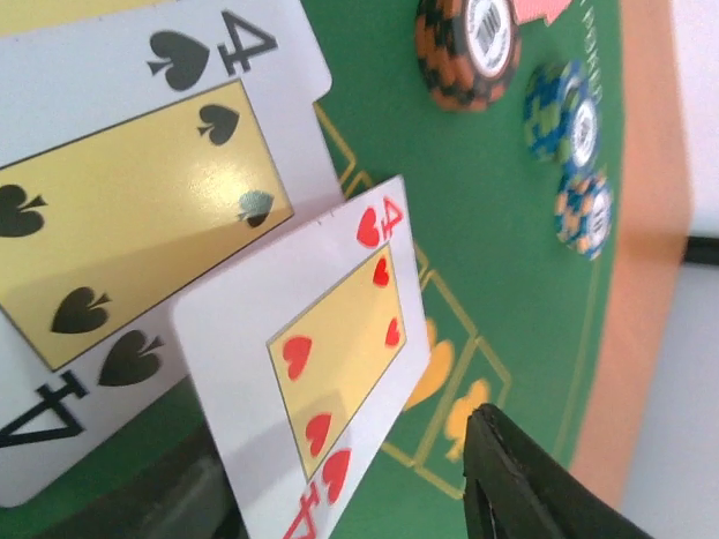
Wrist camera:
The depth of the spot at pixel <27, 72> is 6.7 cm.
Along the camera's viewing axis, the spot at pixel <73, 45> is 7.1 cm out.
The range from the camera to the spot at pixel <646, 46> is 29.9 cm.
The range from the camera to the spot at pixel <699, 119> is 40.3 cm.
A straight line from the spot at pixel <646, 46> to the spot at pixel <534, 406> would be 25.3 cm long.
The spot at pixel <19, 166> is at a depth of 6.8 cm.
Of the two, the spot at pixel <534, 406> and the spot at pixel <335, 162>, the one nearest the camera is the spot at pixel <335, 162>.
